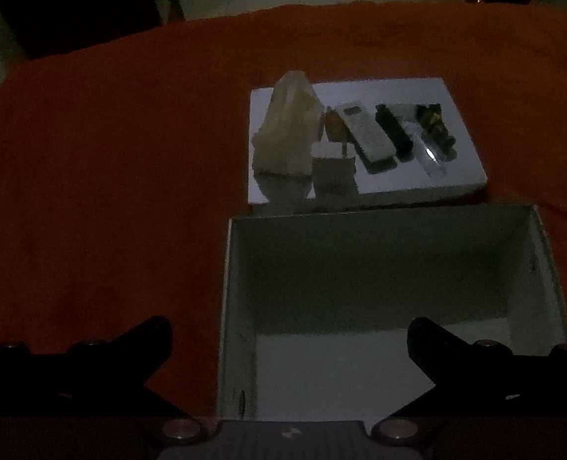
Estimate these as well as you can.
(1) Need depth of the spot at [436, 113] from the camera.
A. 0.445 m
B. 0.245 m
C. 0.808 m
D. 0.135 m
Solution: A.
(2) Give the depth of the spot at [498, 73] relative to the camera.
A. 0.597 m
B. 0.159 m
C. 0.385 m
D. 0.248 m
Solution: A.
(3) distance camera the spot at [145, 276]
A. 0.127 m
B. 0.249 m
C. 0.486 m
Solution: C.
